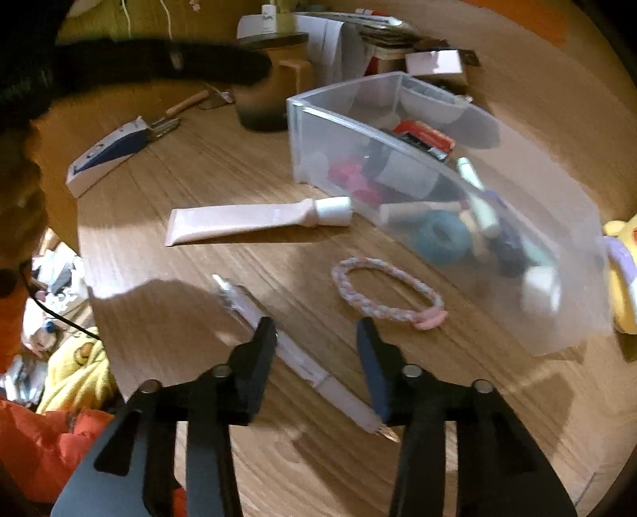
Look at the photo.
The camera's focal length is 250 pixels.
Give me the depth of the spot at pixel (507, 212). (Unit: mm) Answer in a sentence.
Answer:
It's about 90 mm away.
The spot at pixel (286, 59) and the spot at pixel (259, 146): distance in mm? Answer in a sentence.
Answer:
It's about 101 mm.
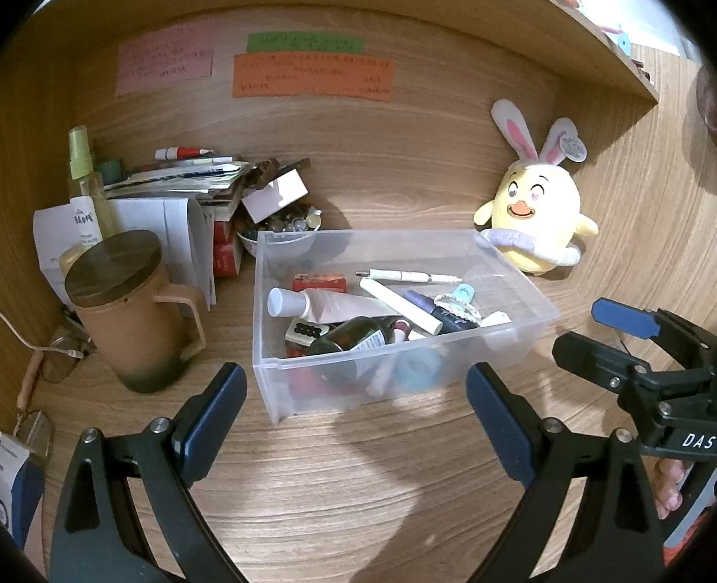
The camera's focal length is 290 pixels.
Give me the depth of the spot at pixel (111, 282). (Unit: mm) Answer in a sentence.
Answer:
It's about 132 mm away.
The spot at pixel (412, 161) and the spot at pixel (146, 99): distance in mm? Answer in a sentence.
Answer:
It's about 398 mm.
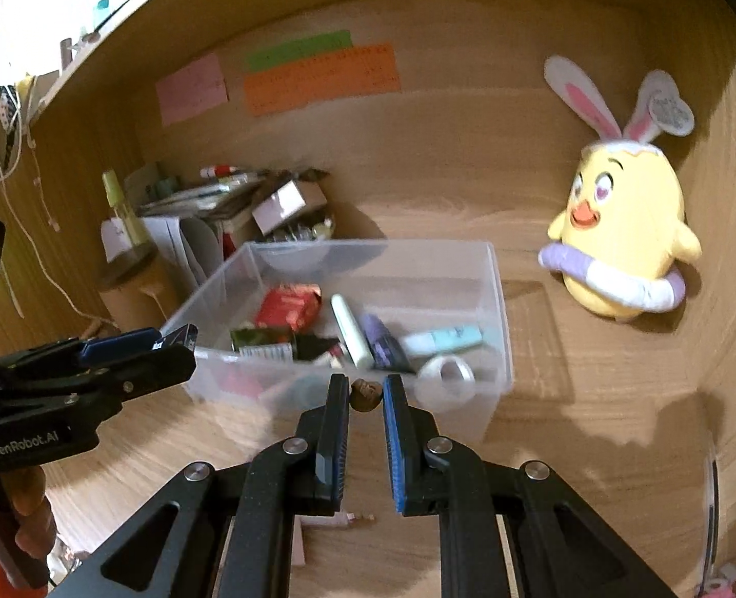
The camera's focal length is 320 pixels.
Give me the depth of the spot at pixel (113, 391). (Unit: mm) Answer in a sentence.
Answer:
It's about 96 mm away.
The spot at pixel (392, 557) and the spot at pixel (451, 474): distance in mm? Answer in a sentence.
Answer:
It's about 134 mm.
